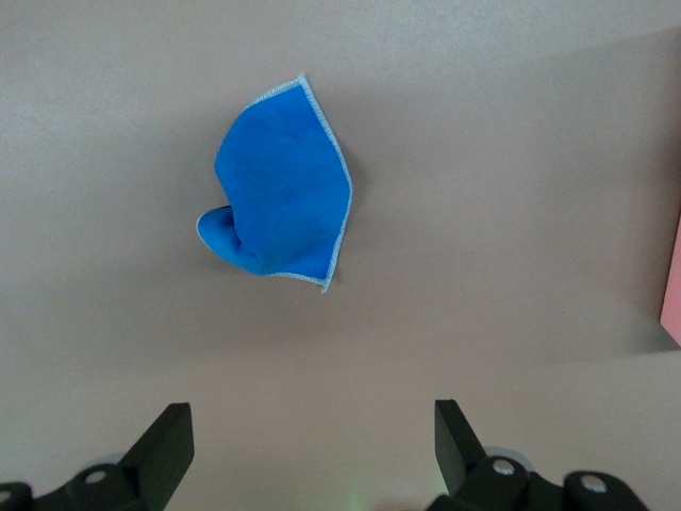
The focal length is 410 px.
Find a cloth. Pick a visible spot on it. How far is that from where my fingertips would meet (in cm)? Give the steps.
Where the fingertips would meet: at (315, 407), depth ~ 16.4 cm
Cloth: at (282, 172), depth ~ 37.1 cm
Ahead = object depth - fingertip depth = 37.1 - 16.4 = 20.7 cm
Right of the fingertips ~ -4.3 cm
Down from the fingertips ~ -13.5 cm
Distance = sqrt(ahead**2 + right**2 + down**2) = sqrt(20.7**2 + (-4.3)**2 + (-13.5)**2) = 25.1 cm
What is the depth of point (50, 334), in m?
0.509
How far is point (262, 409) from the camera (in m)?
0.541
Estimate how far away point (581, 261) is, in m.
0.425
